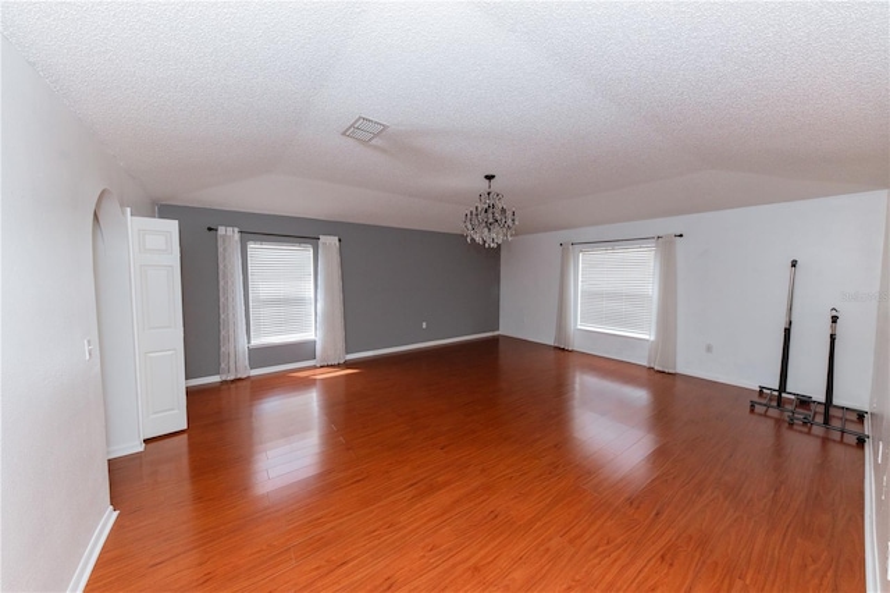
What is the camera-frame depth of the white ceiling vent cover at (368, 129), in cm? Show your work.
Edges: (342, 134), (388, 126)
Real span across the line of sight ≈ 36.0 cm
Span in the image = √((388 - 342)² + (134 - 126)²) = 47 px
Focal length ≈ 340 px
Distance from the camera = focal length · real span / span in the image = 340 · 36.0 / 47 = 260.4 cm
